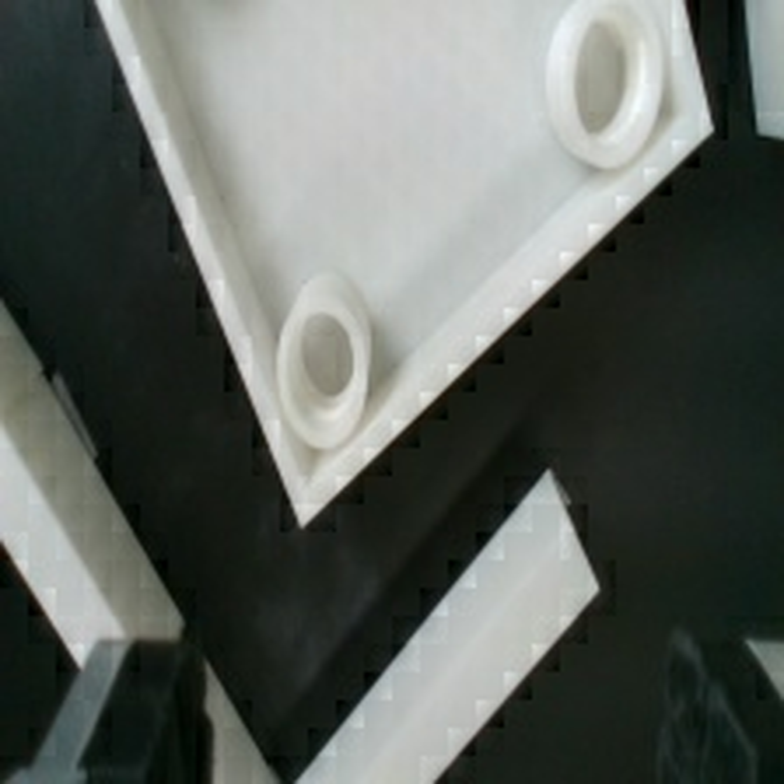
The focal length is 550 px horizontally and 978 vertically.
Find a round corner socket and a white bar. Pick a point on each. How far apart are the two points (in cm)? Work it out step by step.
Round corner socket: pixel (323, 418), depth: about 20.4 cm
White bar: pixel (533, 575), depth: about 21.6 cm
Difference across the image: about 8.8 cm
Depth difference = 21.6 - 20.4 = 1.2 cm
Distance = sqrt(difference across the image^2 + depth difference^2) = sqrt(8.8^2 + 1.2^2) = 8.9 cm
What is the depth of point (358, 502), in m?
0.236
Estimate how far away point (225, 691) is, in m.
0.249
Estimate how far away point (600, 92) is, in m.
0.202
